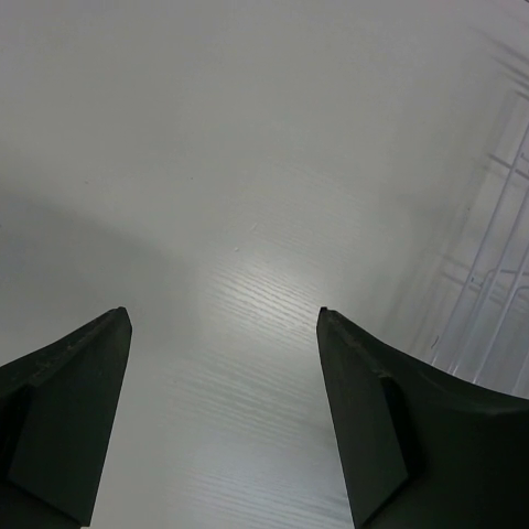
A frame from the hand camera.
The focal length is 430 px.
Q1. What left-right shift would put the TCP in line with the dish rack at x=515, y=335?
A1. Right: 24.4 centimetres

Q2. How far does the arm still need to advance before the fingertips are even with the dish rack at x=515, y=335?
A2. 10.7 centimetres

